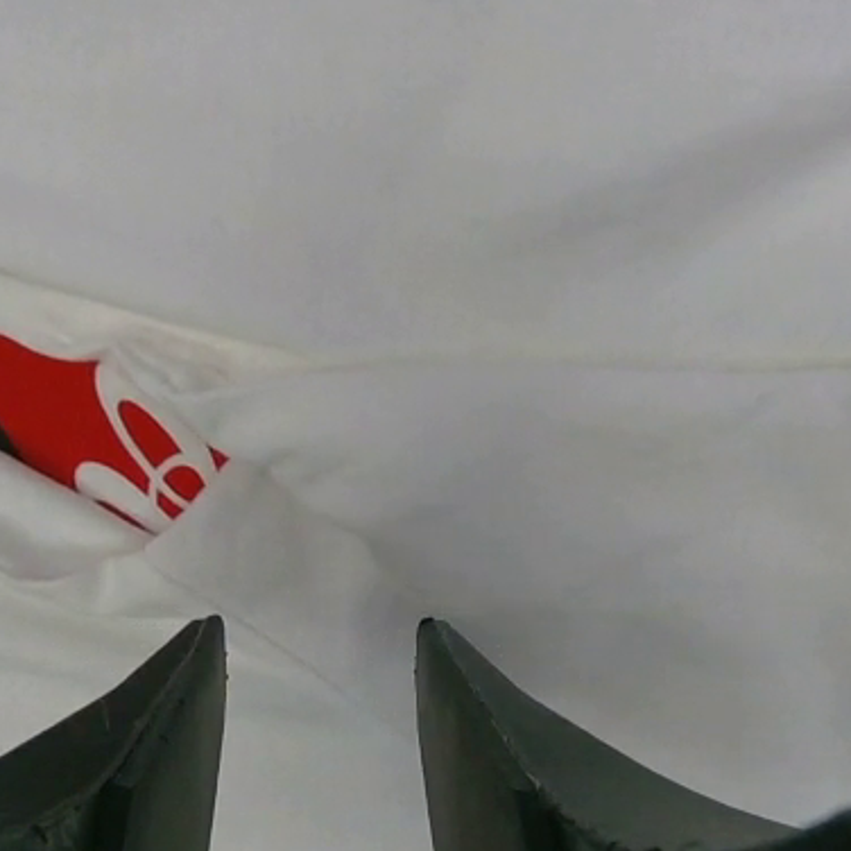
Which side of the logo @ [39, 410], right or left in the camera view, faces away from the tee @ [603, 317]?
Left
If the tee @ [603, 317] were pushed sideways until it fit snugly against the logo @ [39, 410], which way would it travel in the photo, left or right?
Left
